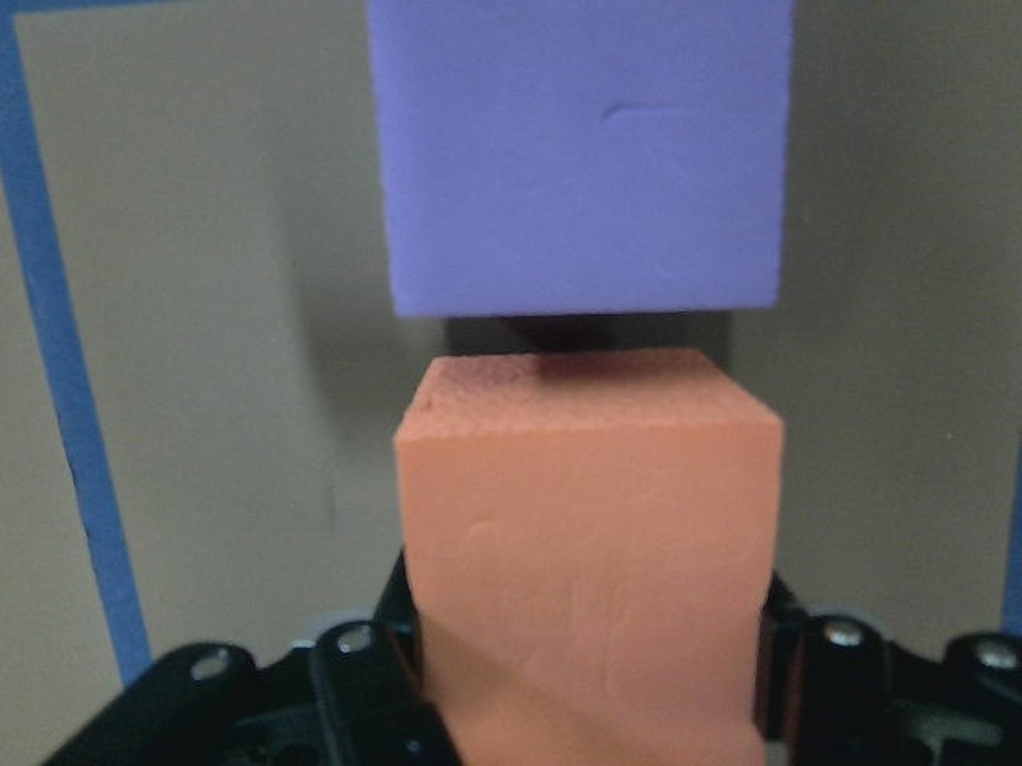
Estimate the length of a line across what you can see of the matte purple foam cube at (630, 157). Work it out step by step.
True span ≈ 5.8 cm
Endpoints: (380, 157), (783, 157)
Apparent span = 783 - 380 = 403 px
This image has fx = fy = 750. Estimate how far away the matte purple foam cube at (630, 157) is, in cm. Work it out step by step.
Depth = focal length * true span / apparent span = 750 * 5.8 / 403 = 10.8 cm
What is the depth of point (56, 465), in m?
0.19
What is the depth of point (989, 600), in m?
0.20
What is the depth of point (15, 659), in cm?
20.2
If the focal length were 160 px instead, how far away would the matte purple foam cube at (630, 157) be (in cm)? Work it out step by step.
Depth = focal length * true span / apparent span = 160 * 5.8 / 403 = 2.3 cm
